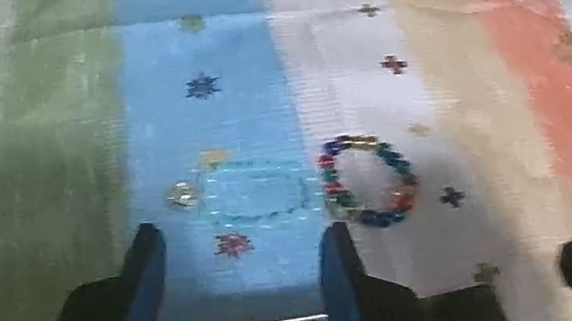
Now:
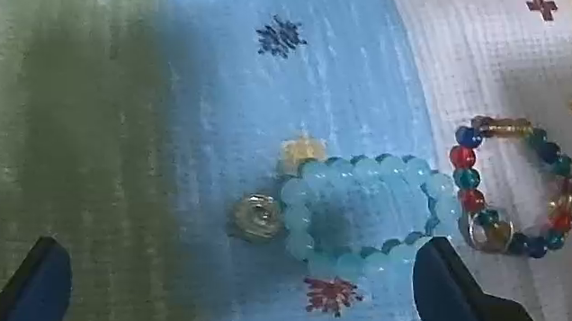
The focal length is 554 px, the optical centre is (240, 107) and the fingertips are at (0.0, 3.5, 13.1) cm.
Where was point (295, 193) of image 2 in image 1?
[209, 182]
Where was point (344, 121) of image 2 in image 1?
[244, 139]
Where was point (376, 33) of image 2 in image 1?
[268, 84]
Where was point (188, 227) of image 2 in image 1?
[136, 200]
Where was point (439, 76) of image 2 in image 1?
[311, 111]
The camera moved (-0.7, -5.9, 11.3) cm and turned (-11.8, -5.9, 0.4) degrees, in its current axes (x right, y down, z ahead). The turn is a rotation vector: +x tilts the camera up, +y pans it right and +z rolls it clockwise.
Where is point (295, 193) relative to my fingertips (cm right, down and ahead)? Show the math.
In image 1: (209, 182)
Lens distortion: small
Corrected for the turn = (209, 182) rotated by (11.8, 5.9, -0.4) degrees = (266, 67)
Disparity in y = 67 − 193 = -126 px
Pixels from centre = 67 − 107 = -40 px
Depth = (focal length × move down − pixels from centre × move ahead) / disparity = (554 × (-5.9) − (-40) × 11.3) / (-126) = (-3268.6 − (-452)) / (-126) = -2816.6 / (-126) = 22.4 cm
Right of the camera = (x − centre x) × depth / focal length = (295 − 240) × 22.4 / 554 = 2.2 cm
Down from the camera = (y − centre y) × depth / focal length = (193 − 107) × 22.4 / 554 = 3.5 cm
From the fingertips = (right, down, depth) − fingertips = (2.2, 3.5, 22.4) − (0.0, 3.5, 13.1) = (2.2, 0.0, 9.3) cm
Between the fingers? no
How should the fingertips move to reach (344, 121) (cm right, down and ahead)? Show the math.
In image 1: (244, 139)
Lens distortion: small
Corrected for the turn = (244, 139) rotated by (11.8, 5.9, -0.4) degrees = (302, 24)
Disparity in y = 24 − 121 = -97 px
Pixels from centre = 24 − 107 = -83 px
Depth = (focal length × move down − pixels from centre × move ahead) / disparity = (554 × (-5.9) − (-83) × 11.3) / (-97) = (-3268.6 − (-937.9)) / (-97) = -2330.7 / (-97) = 24.0 cm
Right of the camera = (x − centre x) × depth / focal length = (344 − 240) × 24.0 / 554 = 4.5 cm
Down from the camera = (y − centre y) × depth / focal length = (121 − 107) × 24.0 / 554 = 0.6 cm
From the fingertips = (right, down, depth) − fingertips = (4.5, 0.6, 24.0) − (0.0, 3.5, 13.1) = (4.5, -2.9, 10.9) cm
Between the fingers? no
